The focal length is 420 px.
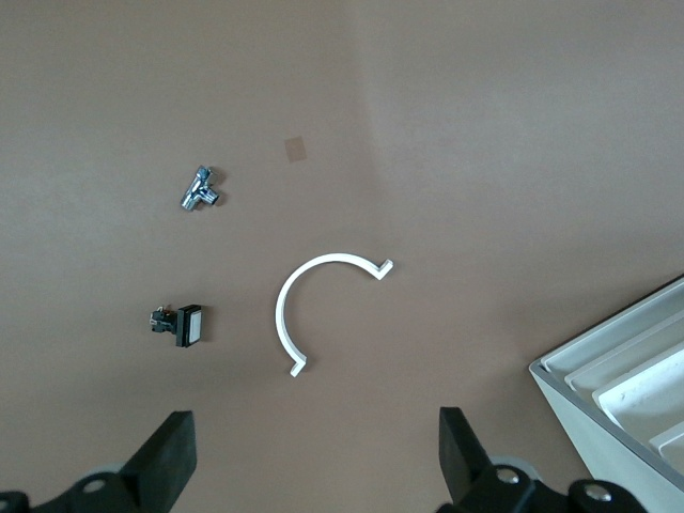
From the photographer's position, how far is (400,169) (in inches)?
21.23

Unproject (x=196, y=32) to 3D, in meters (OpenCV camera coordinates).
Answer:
(-0.189, -0.289, 0.519)

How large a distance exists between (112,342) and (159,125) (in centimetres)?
29.7

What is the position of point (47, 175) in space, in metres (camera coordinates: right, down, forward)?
(-0.389, -0.111, 0.535)

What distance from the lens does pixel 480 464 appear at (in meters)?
0.114

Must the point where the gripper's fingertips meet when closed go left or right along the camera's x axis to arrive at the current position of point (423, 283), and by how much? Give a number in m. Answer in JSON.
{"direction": "right", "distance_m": 0.115}

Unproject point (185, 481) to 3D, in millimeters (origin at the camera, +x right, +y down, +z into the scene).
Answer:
(-54, 75, 140)

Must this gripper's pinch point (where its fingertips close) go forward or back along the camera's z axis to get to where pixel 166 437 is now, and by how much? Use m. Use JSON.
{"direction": "back", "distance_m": 0.036}

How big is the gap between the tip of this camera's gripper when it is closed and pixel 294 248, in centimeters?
39.6

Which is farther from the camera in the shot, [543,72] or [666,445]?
[543,72]

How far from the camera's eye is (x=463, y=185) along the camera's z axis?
1.778 ft

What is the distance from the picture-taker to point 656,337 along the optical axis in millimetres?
472

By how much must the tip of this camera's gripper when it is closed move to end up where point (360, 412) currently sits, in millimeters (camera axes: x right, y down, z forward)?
(32, 147, 409)

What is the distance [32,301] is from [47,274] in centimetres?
4.4

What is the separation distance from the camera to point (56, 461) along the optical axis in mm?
575

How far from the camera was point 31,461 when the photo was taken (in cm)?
57.5

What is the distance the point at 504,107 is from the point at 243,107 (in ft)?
1.107

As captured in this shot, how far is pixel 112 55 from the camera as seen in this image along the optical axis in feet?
1.709

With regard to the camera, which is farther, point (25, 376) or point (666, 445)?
point (25, 376)

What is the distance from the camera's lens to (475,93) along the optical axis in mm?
530

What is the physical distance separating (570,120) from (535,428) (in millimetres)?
421

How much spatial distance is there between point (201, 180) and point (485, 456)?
492mm

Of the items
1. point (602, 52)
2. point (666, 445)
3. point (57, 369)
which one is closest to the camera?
point (666, 445)

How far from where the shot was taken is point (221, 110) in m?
0.529

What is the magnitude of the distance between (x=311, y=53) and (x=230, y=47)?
103 mm

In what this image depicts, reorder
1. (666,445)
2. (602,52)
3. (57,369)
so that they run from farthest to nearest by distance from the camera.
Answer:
(57,369), (602,52), (666,445)
